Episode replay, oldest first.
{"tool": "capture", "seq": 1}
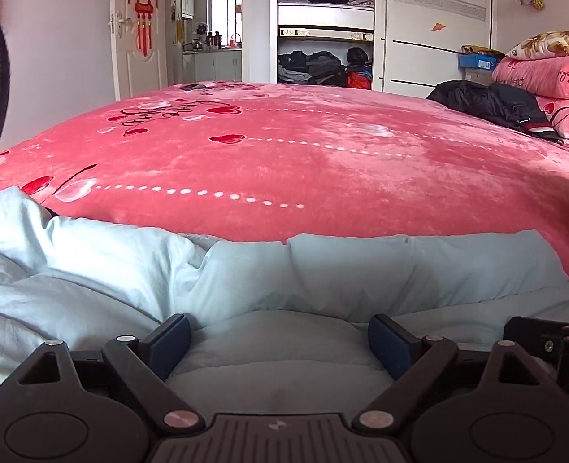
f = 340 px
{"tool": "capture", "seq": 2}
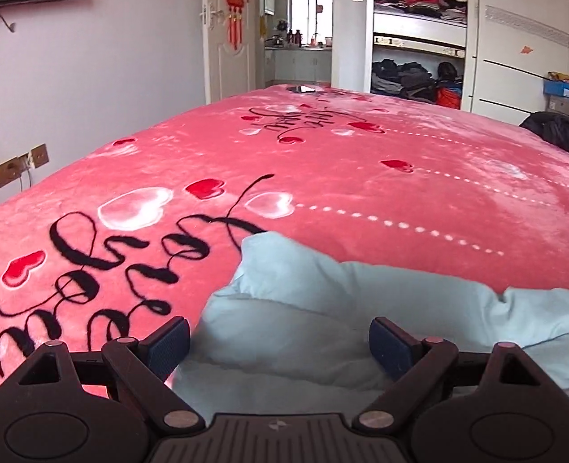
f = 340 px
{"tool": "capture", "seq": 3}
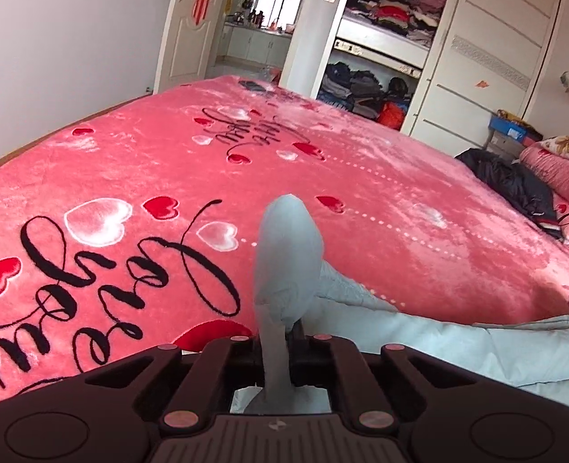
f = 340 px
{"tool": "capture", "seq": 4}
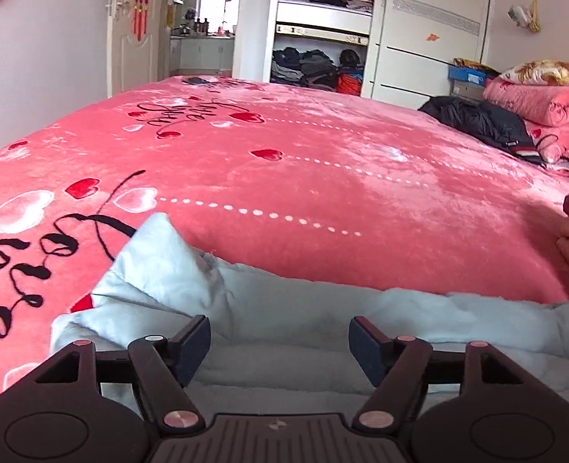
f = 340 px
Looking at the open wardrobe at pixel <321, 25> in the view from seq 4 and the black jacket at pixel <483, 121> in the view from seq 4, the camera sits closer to the black jacket.
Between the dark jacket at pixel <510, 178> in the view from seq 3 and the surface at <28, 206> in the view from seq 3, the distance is fifty-eight inches.
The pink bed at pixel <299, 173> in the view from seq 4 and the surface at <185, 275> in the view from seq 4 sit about twelve inches from each other.
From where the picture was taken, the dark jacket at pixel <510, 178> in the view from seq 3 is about forty-three inches away.
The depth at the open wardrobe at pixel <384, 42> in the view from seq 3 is seventy-nine inches.
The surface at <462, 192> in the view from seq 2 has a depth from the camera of sixteen inches.
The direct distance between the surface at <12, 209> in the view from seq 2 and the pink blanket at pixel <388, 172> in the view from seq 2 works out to twenty-one inches.
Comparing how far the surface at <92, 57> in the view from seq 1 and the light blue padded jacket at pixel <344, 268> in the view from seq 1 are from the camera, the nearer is the light blue padded jacket at pixel <344, 268> in the view from seq 1.
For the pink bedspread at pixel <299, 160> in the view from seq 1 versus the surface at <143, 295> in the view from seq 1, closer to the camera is the surface at <143, 295> in the view from seq 1.
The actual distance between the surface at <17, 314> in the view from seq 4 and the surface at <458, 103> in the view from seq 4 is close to fifty-nine inches.
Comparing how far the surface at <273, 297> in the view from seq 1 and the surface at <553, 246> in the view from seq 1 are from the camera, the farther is the surface at <553, 246> in the view from seq 1.
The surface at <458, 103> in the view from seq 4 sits forty-seven inches from the camera.
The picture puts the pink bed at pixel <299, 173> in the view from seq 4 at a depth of nineteen inches.
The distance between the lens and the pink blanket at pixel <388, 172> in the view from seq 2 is eighteen inches.
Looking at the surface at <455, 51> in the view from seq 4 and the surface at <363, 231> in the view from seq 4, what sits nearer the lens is the surface at <363, 231> in the view from seq 4.
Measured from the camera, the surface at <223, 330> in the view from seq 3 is twelve inches away.
